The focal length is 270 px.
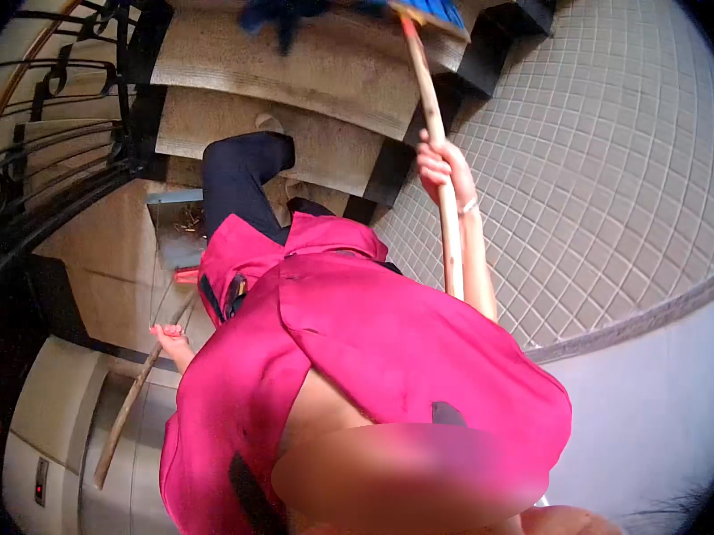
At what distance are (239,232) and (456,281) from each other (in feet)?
1.224

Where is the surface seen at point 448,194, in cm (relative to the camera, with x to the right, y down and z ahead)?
(12.3, -9.7, 34.3)

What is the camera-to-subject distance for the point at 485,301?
1.238 feet

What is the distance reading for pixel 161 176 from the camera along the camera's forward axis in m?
0.994

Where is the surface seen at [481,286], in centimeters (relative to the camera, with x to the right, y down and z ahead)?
(18.5, 2.8, 37.6)

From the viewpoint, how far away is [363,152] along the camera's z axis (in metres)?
1.009

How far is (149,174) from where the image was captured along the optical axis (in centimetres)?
93.6

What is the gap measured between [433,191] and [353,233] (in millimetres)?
198

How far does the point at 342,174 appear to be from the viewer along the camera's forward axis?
101.0 centimetres

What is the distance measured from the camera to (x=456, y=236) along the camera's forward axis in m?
0.341

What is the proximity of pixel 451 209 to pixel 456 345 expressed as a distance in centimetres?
20.6

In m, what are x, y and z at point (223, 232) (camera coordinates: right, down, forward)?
(-0.249, -0.065, 0.464)

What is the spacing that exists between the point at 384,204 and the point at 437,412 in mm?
1124

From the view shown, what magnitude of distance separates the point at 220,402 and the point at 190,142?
1021 mm

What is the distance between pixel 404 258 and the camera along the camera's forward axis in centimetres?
101.7

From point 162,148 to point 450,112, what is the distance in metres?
1.103

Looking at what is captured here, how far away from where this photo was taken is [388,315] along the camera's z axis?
21.5 centimetres

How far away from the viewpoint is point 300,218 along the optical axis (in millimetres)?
537
